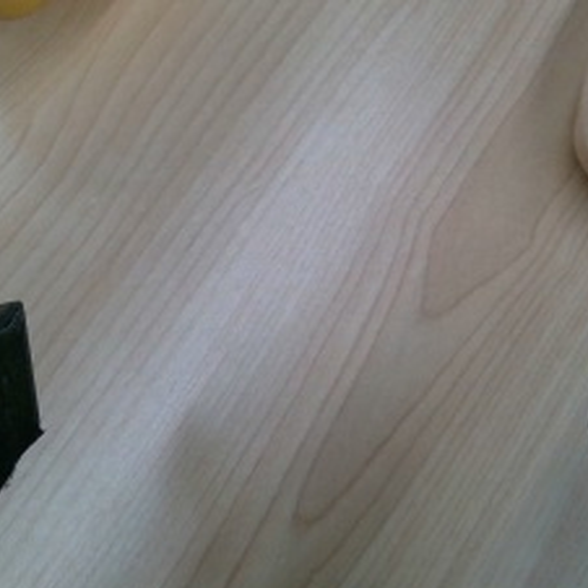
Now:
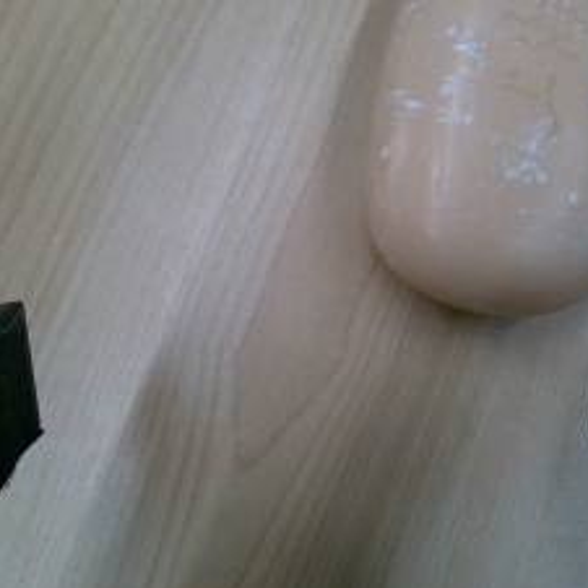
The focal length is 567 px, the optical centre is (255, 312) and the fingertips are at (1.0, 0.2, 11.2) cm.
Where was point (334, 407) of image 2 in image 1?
[516, 283]
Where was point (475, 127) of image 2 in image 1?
out of view
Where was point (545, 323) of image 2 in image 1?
out of view
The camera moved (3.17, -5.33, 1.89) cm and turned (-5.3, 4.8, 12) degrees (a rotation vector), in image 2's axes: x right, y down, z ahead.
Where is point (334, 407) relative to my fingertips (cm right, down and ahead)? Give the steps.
In image 1: (516, 283)
Lens distortion: small
Without the rotation = (516, 283) rotated by (5.3, -4.8, -12) degrees = (447, 184)
Disparity in y = 184 - 407 = -223 px
Pixels from centre = 184 - 312 = -128 px
Depth = (focal length * move down - pixels from centre * move ahead) / disparity = (567 * (-5.33) - (-128) * 1.89) / (-223) = (-3022.11 - (-241.92)) / (-223) = -2780.19 / (-223) = 12.5 cm
Right of the camera = (x - centre x) * depth / focal length = (334 - 255) * 12.5 / 567 = 1.7 cm
Down from the camera = (y - centre y) * depth / focal length = (407 - 312) * 12.5 / 567 = 2.1 cm
From the fingertips = (right, down, depth) - fingertips = (1.7, 2.1, 12.5) - (1.0, 0.2, 11.2) = (0.7, 1.9, 1.3) cm
Is that point where the fingertips would close? no
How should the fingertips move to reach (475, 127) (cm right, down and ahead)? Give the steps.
In image 1: out of view, so can't triangulate
Depth by eye ≈ 10.6 cm
Right of the camera = (x - centre x) * depth / focal length = (475 - 255) * 10.6 / 567 = 4.1 cm
Down from the camera = (y - centre y) * depth / focal length = (127 - 312) * 10.6 / 567 = -3.5 cm
From the fingertips = (right, down, depth) - fingertips = (4.1, -3.5, 10.6) - (1.0, 0.2, 11.2) = (3.1, -3.7, -0.6) cm
Is that point where the fingertips would close? no
